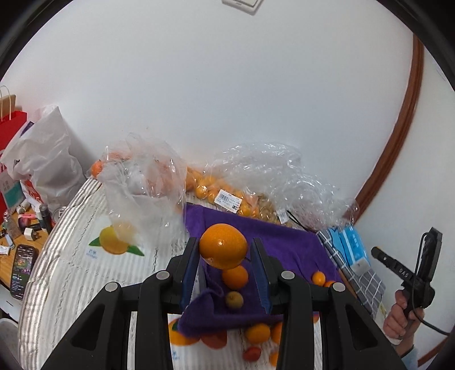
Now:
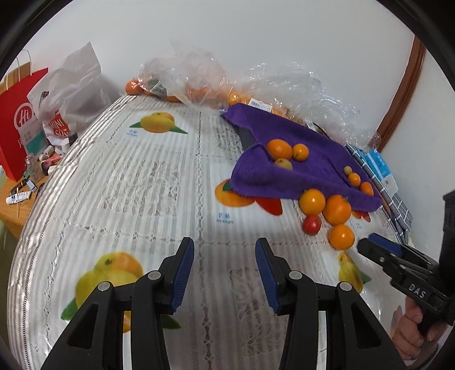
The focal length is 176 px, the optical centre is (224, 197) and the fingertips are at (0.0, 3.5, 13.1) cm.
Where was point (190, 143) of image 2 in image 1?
[146, 271]
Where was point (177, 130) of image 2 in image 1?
[134, 250]
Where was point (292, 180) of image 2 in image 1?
[237, 323]
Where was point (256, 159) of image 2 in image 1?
[202, 313]
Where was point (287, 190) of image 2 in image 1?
[233, 326]
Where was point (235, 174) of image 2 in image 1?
[182, 322]
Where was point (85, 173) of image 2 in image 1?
[56, 298]
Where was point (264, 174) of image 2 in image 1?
[208, 324]
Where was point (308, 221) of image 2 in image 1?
[249, 351]
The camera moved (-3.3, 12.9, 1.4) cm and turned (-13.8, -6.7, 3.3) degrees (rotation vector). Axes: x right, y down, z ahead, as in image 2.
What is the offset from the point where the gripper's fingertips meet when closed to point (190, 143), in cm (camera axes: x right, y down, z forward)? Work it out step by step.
Same point in image 1: (146, 271)
Lens distortion: too large to triangulate
Depth: about 23.1 cm
Right of the camera: about -4.7 cm
Down from the camera: about -7.4 cm
From the fingertips = (right, down, depth) - fingertips = (-4.7, -7.4, 23.1) - (0.0, 3.5, 13.1) = (-4.7, -10.9, 10.0) cm
Would closing now pinch that exact spot? no
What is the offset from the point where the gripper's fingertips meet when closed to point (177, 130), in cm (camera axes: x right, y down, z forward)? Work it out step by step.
Same point in image 1: (134, 250)
Lens distortion: too large to triangulate
Depth: about 24.4 cm
Right of the camera: about -7.1 cm
Down from the camera: about -10.1 cm
From the fingertips = (right, down, depth) - fingertips = (-7.1, -10.1, 24.4) - (0.0, 3.5, 13.1) = (-7.1, -13.6, 11.3) cm
Would closing now pinch that exact spot? no
